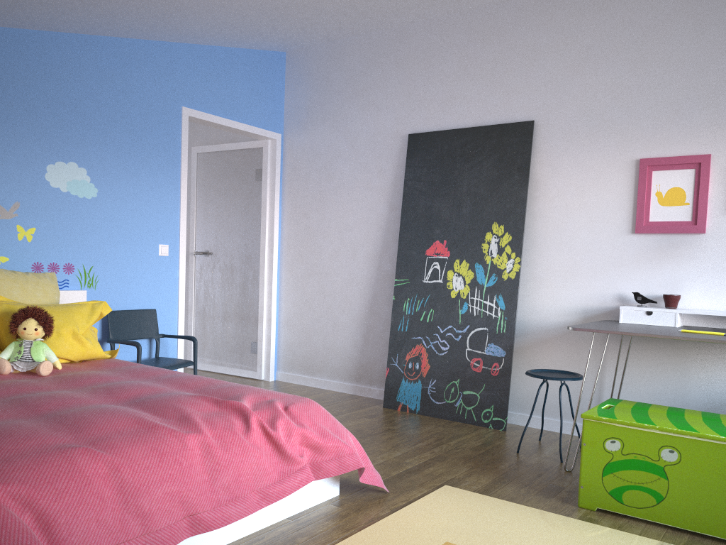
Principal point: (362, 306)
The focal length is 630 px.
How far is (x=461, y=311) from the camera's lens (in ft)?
14.1

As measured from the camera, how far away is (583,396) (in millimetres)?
3974

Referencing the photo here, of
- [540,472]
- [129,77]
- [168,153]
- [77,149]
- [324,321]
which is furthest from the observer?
[324,321]

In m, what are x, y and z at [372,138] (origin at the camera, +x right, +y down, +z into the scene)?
(0.07, -1.30, 4.86)

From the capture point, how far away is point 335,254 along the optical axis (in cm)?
511

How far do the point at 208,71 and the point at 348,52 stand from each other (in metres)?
1.10

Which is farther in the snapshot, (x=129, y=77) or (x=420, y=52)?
(x=420, y=52)

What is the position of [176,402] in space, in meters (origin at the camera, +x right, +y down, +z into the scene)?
(-0.72, 0.37, 2.42)

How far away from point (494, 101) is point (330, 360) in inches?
92.7

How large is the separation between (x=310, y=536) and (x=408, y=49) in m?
3.63

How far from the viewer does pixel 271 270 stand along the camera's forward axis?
540 centimetres

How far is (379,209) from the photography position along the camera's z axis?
15.9 feet

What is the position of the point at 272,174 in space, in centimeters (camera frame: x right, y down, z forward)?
(-77, -113, 537)

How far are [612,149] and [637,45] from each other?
61 centimetres

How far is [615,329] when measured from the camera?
3.16 metres

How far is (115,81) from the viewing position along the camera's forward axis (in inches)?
161

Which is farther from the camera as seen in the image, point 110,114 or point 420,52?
point 420,52

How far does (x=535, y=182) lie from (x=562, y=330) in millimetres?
984

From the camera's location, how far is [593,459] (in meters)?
2.72

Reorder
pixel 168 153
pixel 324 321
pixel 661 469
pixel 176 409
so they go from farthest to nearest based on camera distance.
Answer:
pixel 324 321, pixel 168 153, pixel 661 469, pixel 176 409

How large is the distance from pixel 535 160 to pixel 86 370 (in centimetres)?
298

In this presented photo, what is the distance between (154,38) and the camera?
168 inches
